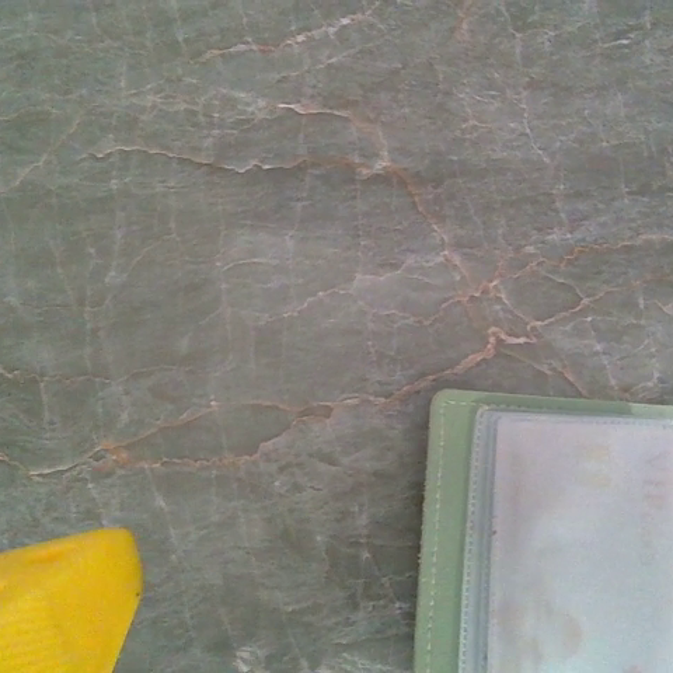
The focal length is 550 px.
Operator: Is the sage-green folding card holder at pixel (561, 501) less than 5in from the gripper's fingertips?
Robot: Yes
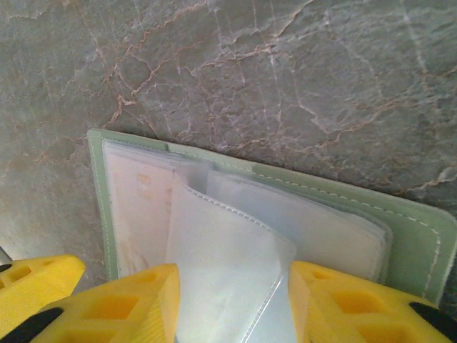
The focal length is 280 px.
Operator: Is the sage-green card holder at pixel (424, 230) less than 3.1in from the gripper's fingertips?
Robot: Yes
